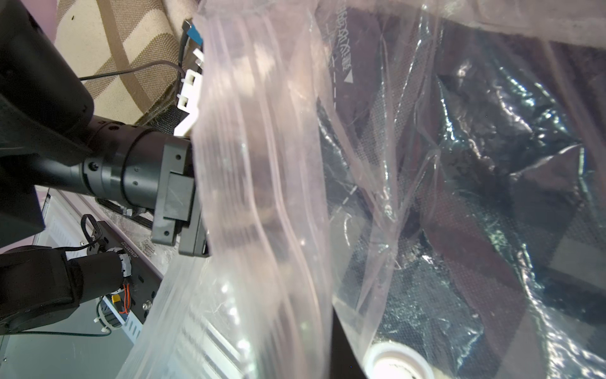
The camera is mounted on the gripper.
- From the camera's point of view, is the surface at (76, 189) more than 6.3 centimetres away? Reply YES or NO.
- YES
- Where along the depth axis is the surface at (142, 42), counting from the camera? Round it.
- 27 centimetres
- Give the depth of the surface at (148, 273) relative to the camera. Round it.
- 34 centimetres
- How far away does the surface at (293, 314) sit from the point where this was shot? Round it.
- 7 centimetres
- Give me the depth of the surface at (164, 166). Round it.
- 14 centimetres
